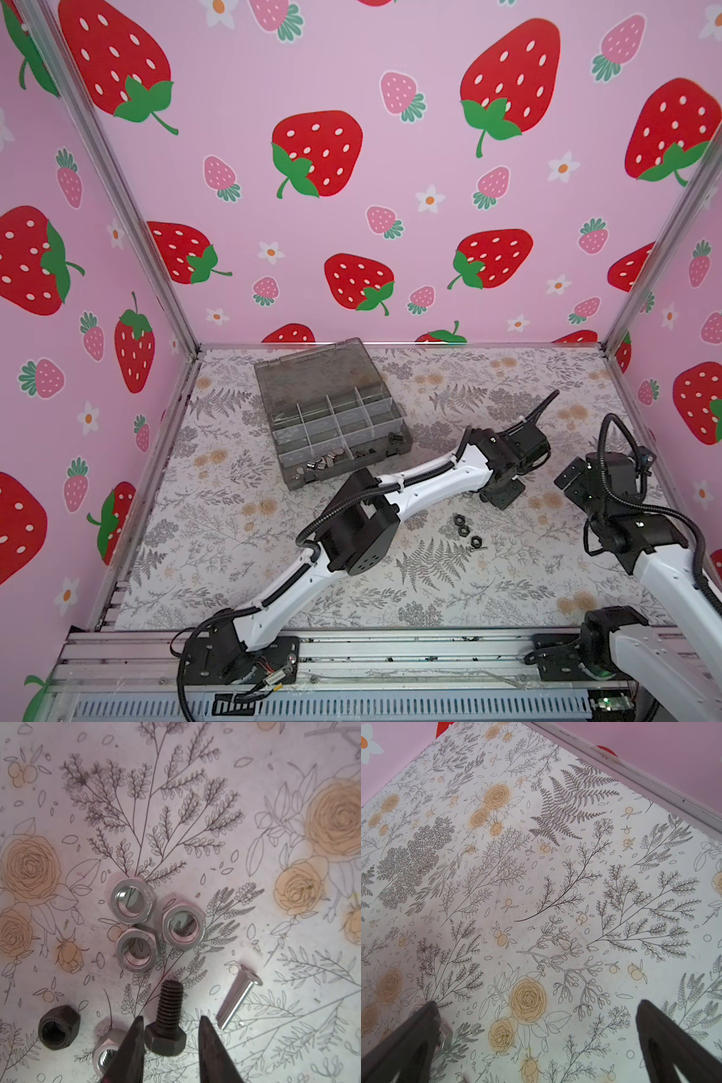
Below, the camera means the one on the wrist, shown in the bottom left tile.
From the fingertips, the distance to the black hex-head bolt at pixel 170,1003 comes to 17 mm.
